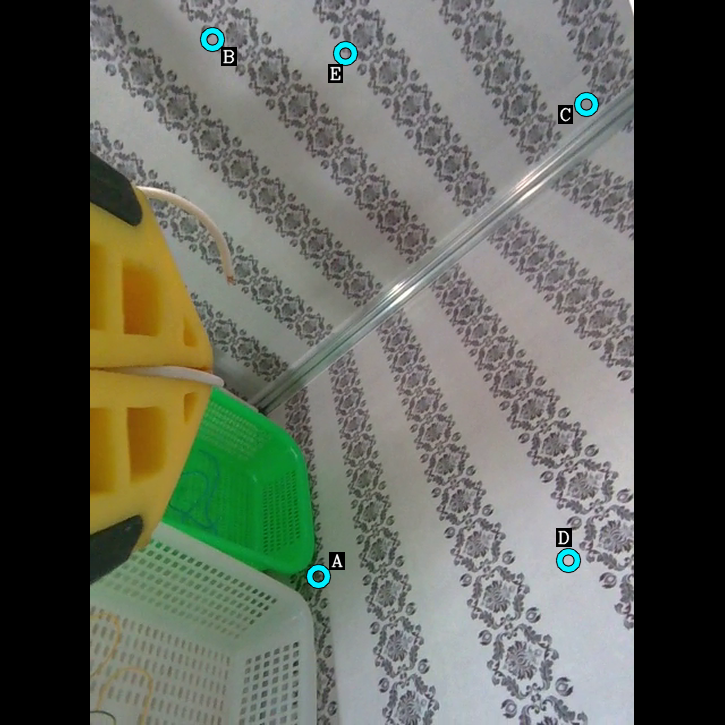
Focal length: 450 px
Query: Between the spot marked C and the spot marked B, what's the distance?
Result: 59.2 cm
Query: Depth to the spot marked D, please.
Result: 43.7 cm
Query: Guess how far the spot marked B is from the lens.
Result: 61.6 cm
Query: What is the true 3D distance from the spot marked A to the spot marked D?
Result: 35.5 cm
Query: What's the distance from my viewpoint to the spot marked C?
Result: 72.8 cm
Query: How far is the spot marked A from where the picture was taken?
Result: 64.4 cm
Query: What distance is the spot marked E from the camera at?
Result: 64.7 cm
